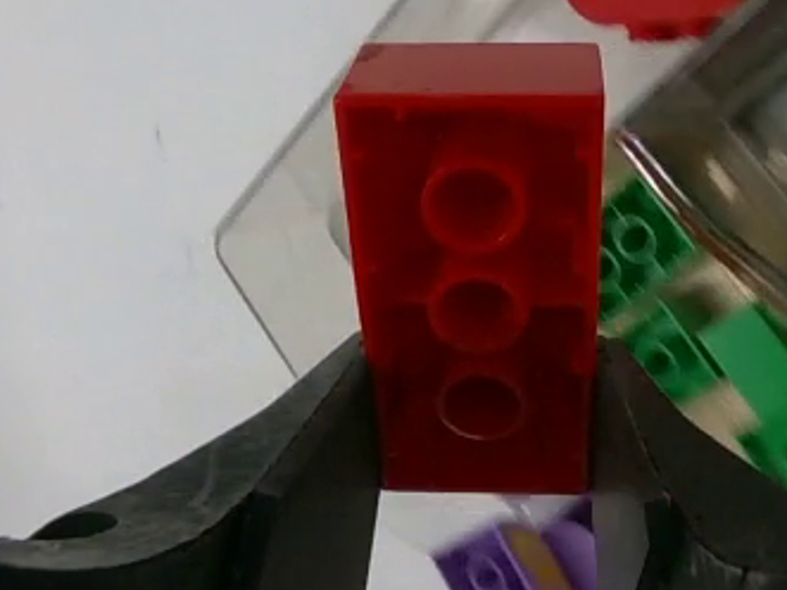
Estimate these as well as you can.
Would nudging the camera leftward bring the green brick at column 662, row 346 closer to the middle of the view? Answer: no
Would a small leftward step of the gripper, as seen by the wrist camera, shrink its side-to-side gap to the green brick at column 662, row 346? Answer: no
